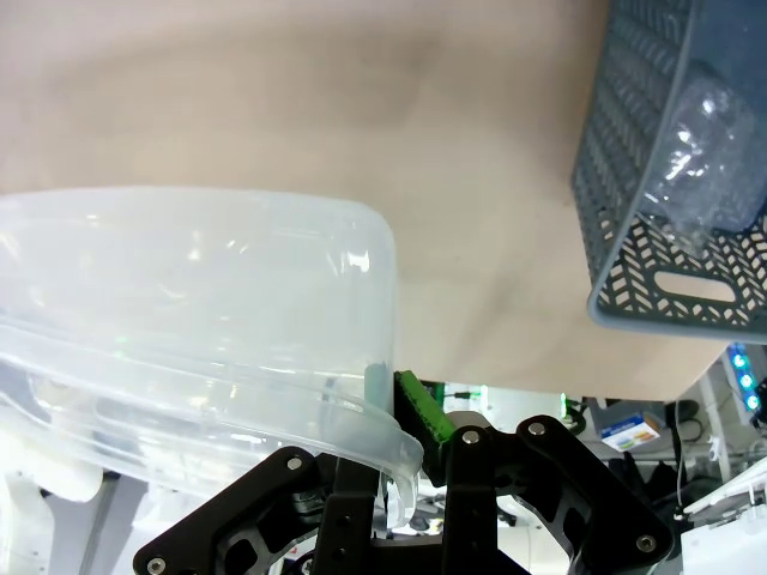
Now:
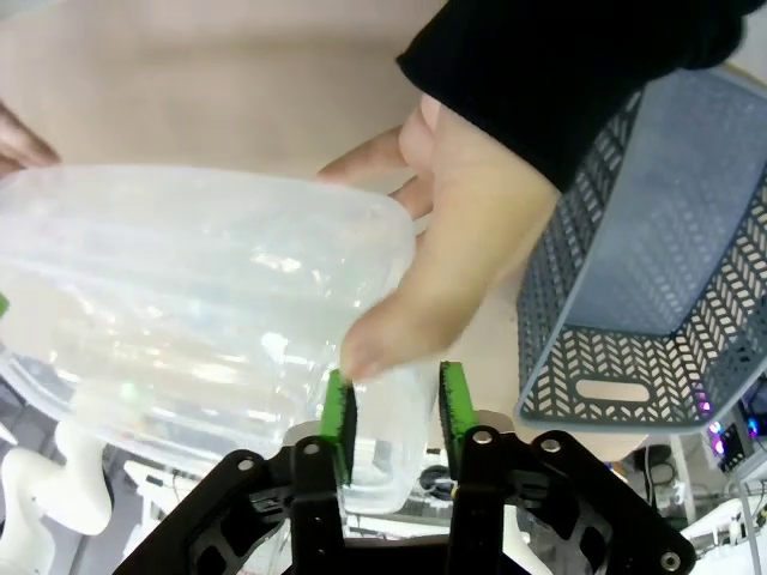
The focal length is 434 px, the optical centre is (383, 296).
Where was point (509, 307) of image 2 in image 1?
[563, 187]
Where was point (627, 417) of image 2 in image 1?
[717, 318]
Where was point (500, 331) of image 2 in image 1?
[552, 219]
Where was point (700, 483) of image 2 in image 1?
[732, 439]
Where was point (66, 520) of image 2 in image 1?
[58, 489]
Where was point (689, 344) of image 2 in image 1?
[766, 242]
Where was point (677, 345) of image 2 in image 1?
[754, 243]
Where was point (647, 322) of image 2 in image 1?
[720, 214]
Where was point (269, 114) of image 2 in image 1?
out of view
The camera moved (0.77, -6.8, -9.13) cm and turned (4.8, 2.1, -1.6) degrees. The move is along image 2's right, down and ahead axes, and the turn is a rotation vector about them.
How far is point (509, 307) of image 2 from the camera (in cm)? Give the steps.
In image 1: (563, 187)
Lens distortion: too large to triangulate
Depth ≈ 41.8 cm
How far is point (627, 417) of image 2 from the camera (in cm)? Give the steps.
In image 1: (717, 318)
Lens distortion: too large to triangulate
Depth ≈ 35.0 cm
